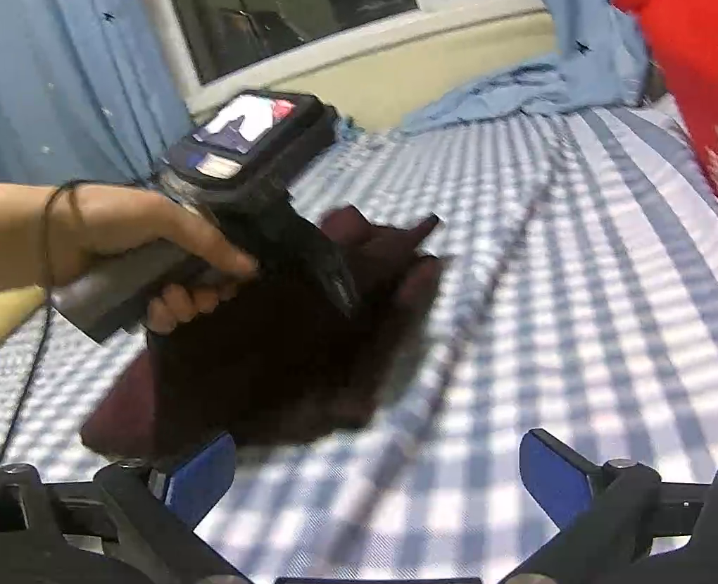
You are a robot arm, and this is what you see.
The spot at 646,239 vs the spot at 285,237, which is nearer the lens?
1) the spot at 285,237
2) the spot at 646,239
1
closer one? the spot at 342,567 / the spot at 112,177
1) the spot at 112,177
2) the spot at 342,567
2
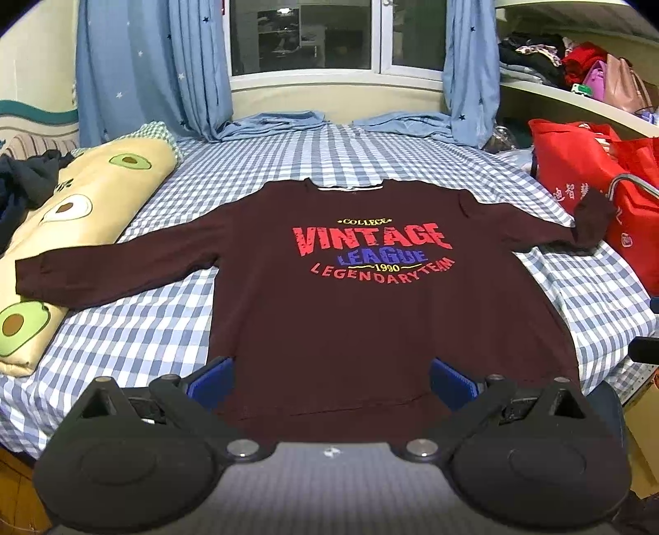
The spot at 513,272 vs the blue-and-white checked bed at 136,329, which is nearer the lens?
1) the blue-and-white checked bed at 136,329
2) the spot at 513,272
1
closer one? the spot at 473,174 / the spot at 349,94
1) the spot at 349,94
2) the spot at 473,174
2
